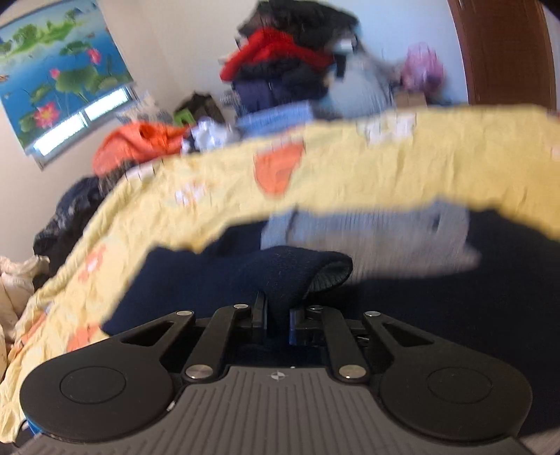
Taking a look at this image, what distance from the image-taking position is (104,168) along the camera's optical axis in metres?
0.793

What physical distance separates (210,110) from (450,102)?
2.089m

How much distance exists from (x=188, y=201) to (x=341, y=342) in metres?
0.387

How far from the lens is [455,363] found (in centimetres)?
5.0

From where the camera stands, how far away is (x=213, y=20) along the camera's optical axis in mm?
1701

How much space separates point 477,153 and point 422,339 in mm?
298

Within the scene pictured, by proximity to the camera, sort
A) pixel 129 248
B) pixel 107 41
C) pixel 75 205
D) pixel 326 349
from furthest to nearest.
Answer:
pixel 107 41 > pixel 75 205 > pixel 129 248 > pixel 326 349

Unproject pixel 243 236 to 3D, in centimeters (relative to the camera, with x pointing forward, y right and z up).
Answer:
(28.4, -3.7, -0.2)

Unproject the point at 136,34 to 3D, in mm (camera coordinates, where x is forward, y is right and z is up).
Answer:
(1762, -1437, 2042)

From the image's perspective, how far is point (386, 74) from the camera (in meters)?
1.313

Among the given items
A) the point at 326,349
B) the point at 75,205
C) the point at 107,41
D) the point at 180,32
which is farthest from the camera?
the point at 180,32

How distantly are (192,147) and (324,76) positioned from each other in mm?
1086

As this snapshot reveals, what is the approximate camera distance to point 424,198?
0.762 ft

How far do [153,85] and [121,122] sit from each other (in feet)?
2.294

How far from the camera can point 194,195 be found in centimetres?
41.6

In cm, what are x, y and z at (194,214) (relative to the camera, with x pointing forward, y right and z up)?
(37.6, -12.4, 2.9)

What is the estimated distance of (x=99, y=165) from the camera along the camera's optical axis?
0.824 meters

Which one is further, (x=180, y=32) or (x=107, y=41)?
(x=180, y=32)

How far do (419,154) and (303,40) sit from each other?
4.648 ft

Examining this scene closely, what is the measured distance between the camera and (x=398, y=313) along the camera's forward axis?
0.150m

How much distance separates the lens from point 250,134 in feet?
2.232

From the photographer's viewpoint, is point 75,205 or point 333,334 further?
point 75,205

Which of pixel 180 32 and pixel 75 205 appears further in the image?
pixel 180 32
